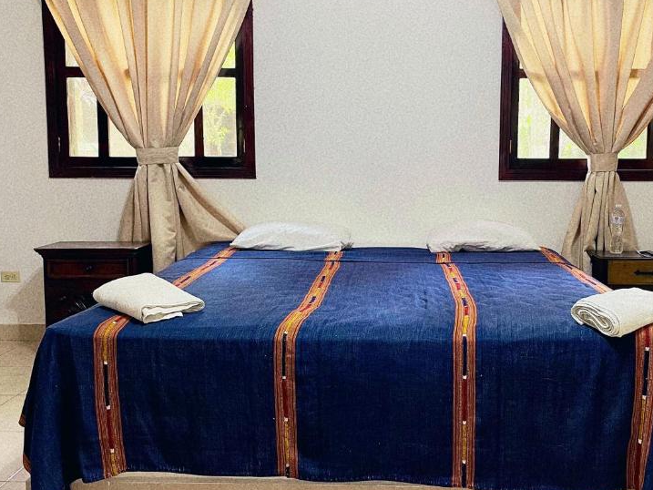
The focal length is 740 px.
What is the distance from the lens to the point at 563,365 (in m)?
2.21

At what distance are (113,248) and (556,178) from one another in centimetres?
253

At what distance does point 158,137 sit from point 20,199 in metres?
0.95

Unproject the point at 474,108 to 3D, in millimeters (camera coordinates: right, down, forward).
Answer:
(858, -792, 4205)

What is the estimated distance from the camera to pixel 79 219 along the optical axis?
177 inches

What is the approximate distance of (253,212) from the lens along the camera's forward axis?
4.41 metres

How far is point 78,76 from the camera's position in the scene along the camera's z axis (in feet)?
14.5

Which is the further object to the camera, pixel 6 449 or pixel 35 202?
pixel 35 202

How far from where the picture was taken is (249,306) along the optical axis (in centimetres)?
263

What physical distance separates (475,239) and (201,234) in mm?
1592

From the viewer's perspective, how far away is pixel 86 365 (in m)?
2.37

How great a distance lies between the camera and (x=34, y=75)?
442 cm

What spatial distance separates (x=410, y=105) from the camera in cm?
423

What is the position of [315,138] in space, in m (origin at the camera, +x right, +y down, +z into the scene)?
(-0.06, -0.62, 4.31)

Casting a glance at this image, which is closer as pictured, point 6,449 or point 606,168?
point 6,449

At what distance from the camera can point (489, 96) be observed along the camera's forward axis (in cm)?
419

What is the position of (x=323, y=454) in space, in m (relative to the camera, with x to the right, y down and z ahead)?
(-0.01, 0.65, 2.33)

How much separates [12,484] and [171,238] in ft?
5.99

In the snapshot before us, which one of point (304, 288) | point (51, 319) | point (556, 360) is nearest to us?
point (556, 360)

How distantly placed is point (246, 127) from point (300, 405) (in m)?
2.38

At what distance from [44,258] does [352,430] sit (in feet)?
7.81

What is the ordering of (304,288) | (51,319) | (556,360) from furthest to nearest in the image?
(51,319), (304,288), (556,360)

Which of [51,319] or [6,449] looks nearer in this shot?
[6,449]
